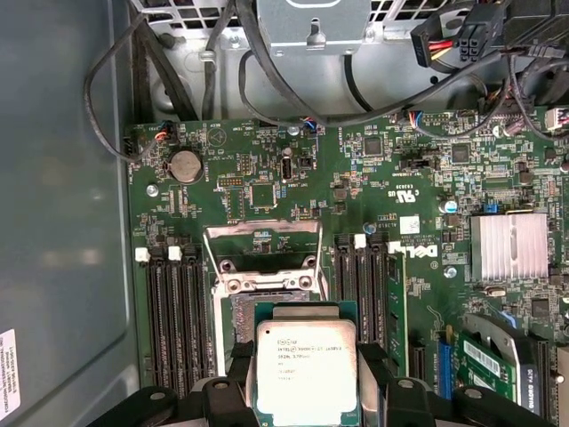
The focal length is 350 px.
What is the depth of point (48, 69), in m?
0.160
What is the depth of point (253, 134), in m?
0.231
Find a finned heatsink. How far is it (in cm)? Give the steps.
Pixel: (508, 242)
Edges: (472, 247), (547, 246)
Size in pixels = √((547 − 472)² + (247 − 246)²) = 75 px
Physical size ≈ 4.6 cm
Distance from the camera = focal length × physical size / size in pixels = 350 × 4.6 / 75 = 21.5 cm
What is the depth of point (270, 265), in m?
0.233
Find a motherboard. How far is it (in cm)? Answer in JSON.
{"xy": [439, 233], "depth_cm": 23.3}
